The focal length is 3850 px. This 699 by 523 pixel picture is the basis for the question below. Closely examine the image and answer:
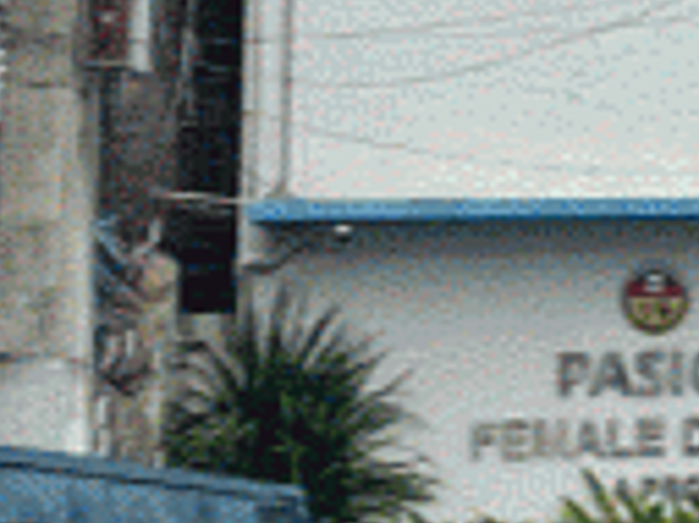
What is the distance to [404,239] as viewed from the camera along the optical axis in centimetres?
2365

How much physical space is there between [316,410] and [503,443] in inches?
57.7

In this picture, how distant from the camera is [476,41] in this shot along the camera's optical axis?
2392 cm

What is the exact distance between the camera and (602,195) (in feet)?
78.0

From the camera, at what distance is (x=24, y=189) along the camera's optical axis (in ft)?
58.9

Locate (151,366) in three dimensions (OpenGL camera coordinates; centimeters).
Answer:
(-113, -60, -2210)

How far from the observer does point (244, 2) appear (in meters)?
24.3

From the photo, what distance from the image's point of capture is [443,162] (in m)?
23.9

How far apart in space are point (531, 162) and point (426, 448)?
1.91 metres

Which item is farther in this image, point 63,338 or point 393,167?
point 393,167

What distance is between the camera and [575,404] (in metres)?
23.5

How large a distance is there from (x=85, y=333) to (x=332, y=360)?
16.6 ft

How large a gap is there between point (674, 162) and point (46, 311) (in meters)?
6.99

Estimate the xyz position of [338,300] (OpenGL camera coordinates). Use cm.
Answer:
(-7, -24, -2368)

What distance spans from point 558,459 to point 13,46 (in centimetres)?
652

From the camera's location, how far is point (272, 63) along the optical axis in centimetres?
2392

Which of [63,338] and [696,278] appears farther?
[696,278]

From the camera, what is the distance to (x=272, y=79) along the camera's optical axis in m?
23.9

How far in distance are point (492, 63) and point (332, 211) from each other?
5.22 feet

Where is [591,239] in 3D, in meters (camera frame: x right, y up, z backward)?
(1.48, 0.13, -23.53)
